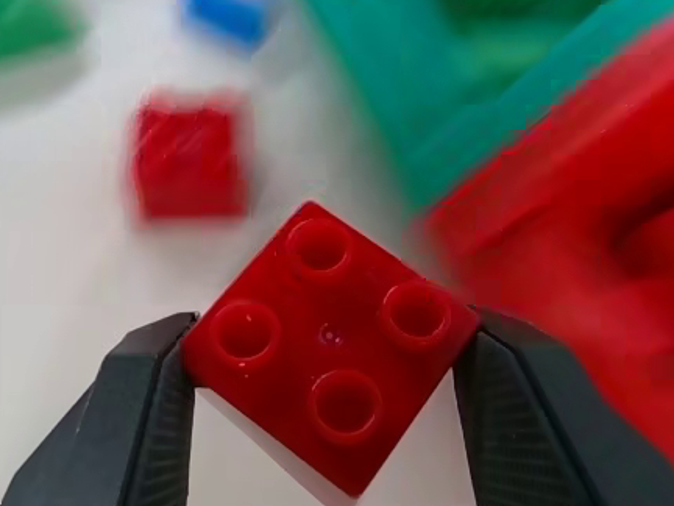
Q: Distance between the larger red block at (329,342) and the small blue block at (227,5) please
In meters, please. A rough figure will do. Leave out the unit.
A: 0.17
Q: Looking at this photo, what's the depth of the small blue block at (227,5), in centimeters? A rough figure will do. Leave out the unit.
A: 21
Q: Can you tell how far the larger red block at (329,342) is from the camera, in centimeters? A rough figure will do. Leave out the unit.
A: 9
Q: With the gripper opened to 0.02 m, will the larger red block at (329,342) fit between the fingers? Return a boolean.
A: False
